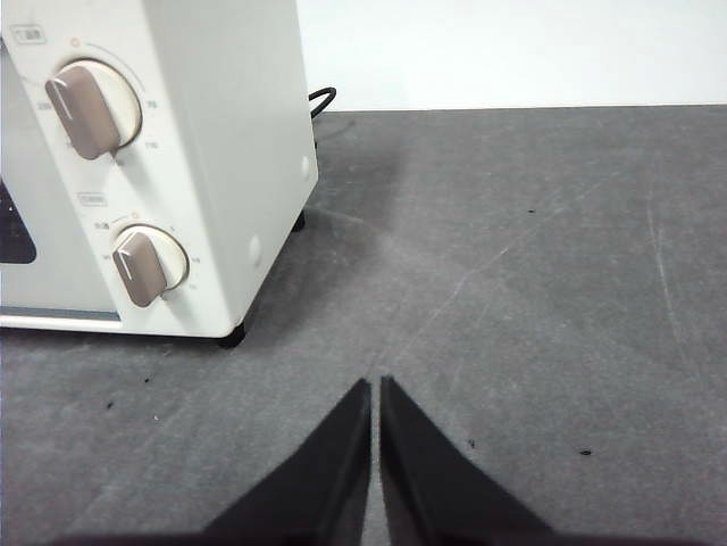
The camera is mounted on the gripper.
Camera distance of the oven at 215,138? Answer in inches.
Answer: About 9.7 in
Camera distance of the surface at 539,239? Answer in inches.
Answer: About 15.9 in
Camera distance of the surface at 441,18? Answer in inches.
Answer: About 24.6 in
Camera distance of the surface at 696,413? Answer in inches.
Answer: About 10.1 in
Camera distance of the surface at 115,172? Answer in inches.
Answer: About 9.0 in
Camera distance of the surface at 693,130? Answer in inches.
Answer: About 23.0 in
